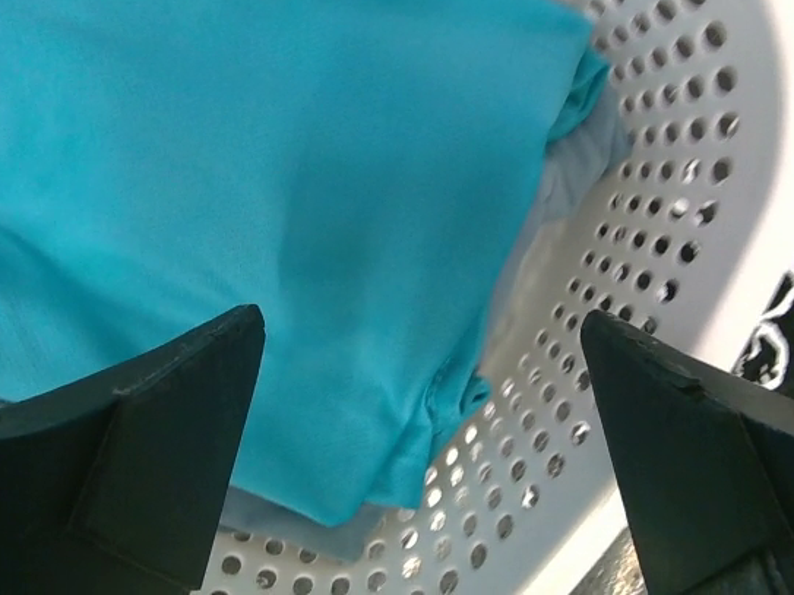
<question>Right or left — which way should the gripper go to back away from the teal-turquoise t-shirt at (x=280, y=101)?</question>
<answer>right</answer>
<question>Is it true that advancing the gripper 2 cm would make its fingertips undershoot the teal-turquoise t-shirt at (x=280, y=101)? Write 1 for yes and 0 for no.</question>
<answer>1</answer>
